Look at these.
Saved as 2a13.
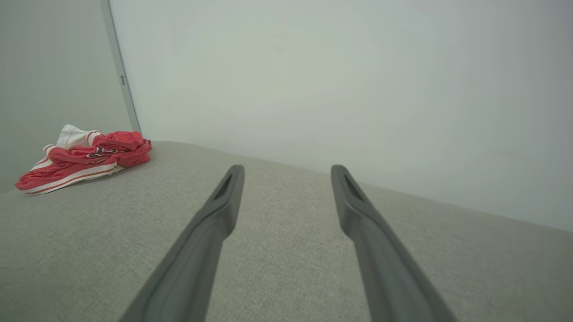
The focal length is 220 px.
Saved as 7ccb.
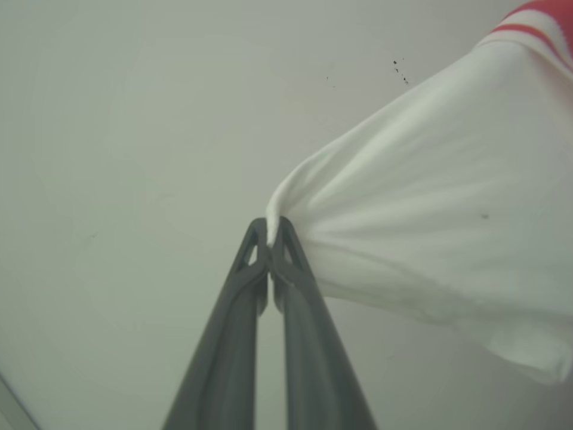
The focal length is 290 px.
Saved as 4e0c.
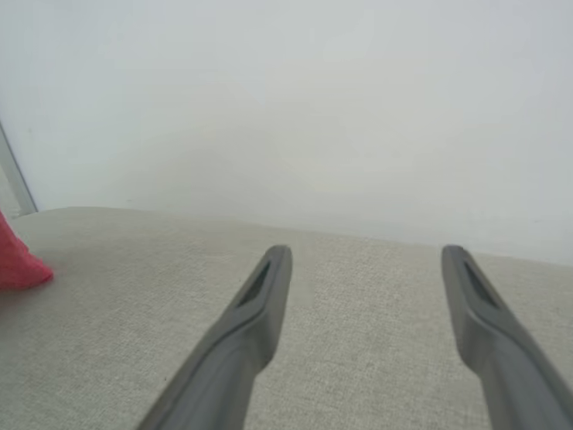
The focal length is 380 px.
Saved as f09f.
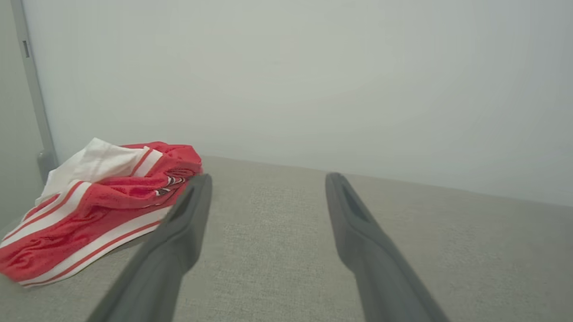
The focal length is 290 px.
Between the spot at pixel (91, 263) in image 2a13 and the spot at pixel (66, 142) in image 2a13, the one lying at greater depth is the spot at pixel (66, 142) in image 2a13.
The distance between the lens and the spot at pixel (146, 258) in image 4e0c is 0.433 meters.
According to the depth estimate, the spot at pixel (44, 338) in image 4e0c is 0.325 meters from the camera.
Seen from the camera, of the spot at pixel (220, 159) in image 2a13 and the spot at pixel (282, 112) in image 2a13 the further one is the spot at pixel (282, 112) in image 2a13.
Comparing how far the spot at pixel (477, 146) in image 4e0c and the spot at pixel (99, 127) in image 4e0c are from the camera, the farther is the spot at pixel (99, 127) in image 4e0c.
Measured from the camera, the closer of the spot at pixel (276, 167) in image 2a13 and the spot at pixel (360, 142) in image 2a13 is the spot at pixel (276, 167) in image 2a13.
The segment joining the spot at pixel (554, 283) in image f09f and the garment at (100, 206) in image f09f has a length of 0.468 meters.
